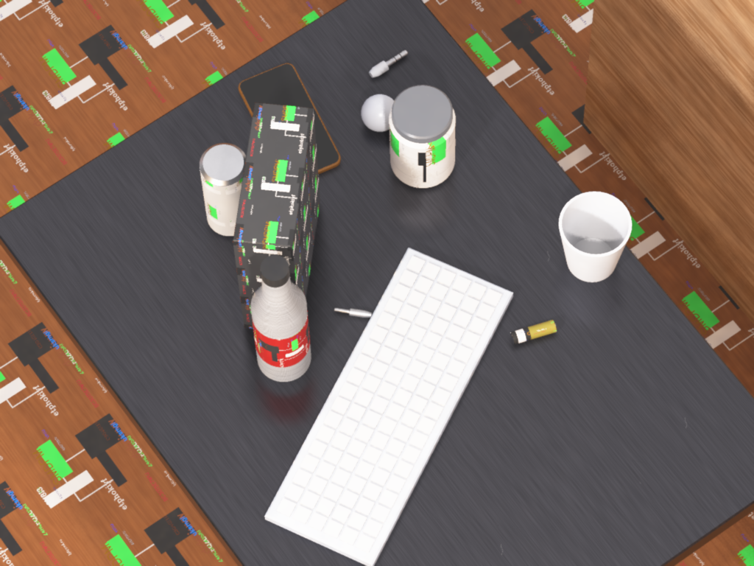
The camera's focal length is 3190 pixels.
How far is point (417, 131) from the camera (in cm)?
352.7
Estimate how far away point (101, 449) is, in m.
4.32
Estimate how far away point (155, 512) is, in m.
4.28
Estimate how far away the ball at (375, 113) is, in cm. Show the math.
True size ≈ 4.1 cm
Edge pixels: (373, 130), (379, 94)
Size in the image = √((379 − 373)² + (130 − 94)²) = 36 px
Depth = focal length × true size ÷ size in the image = 3190 × 4.1 ÷ 36 = 363.3 cm
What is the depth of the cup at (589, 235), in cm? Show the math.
True size ≈ 9.9 cm
Edge pixels: (572, 273), (608, 195)
Size in the image = √((608 − 572)² + (273 − 195)²) = 86 px
Depth = focal length × true size ÷ size in the image = 3190 × 9.9 ÷ 86 = 367.2 cm
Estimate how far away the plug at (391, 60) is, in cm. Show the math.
True size ≈ 5.3 cm
Edge pixels: (370, 75), (407, 50)
Size in the image = √((407 − 370)² + (75 − 50)²) = 45 px
Depth = focal length × true size ÷ size in the image = 3190 × 5.3 ÷ 45 = 375.7 cm
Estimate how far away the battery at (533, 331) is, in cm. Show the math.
True size ≈ 5.2 cm
Edge pixels: (511, 338), (555, 325)
Size in the image = √((555 − 511)² + (338 − 325)²) = 46 px
Depth = focal length × true size ÷ size in the image = 3190 × 5.2 ÷ 46 = 360.6 cm
